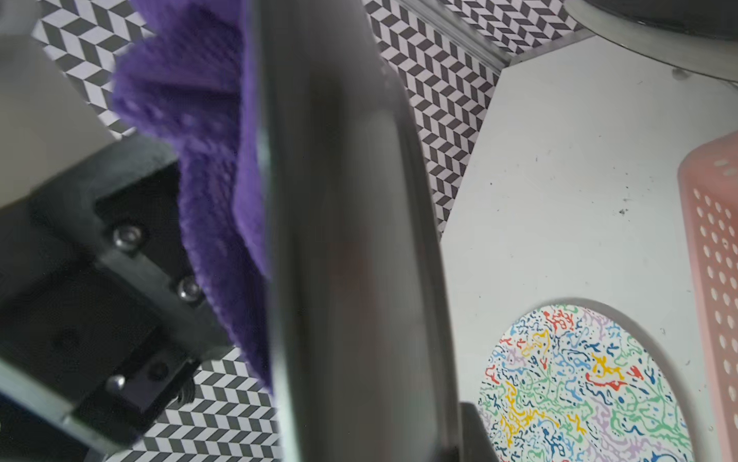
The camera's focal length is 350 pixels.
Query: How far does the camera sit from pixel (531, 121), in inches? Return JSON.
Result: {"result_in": 21.0}
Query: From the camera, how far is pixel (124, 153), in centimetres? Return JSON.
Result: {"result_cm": 9.5}
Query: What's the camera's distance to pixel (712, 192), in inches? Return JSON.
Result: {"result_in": 10.0}
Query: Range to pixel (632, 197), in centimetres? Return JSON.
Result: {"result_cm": 35.3}
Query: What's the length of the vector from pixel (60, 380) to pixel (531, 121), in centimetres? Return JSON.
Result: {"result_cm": 59.0}
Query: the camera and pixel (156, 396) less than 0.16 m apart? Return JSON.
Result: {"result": true}
